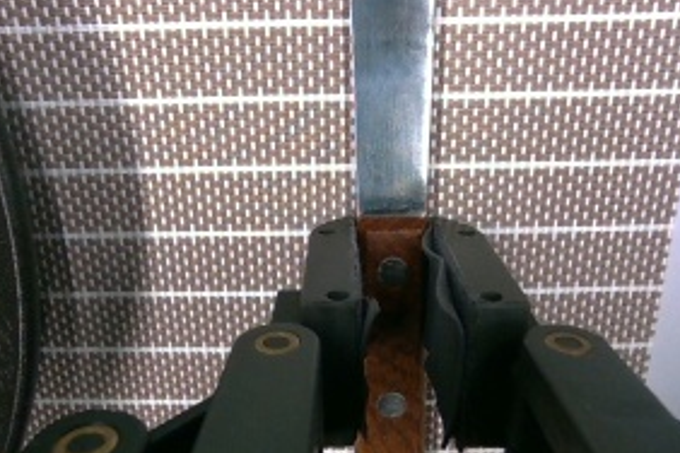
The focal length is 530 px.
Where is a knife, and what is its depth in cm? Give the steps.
Location: (391, 150)
Opposite edges: (355, 104), (430, 104)
Apparent size = 430 - 355 = 75 px
Real size ≈ 1.4 cm
Depth = focal length · real size / apparent size = 530 · 1.4 / 75 = 9.9 cm
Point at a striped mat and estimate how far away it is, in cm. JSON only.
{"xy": [570, 138], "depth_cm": 9.8}
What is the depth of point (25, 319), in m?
0.090
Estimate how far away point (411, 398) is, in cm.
10.0
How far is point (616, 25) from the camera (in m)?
0.092
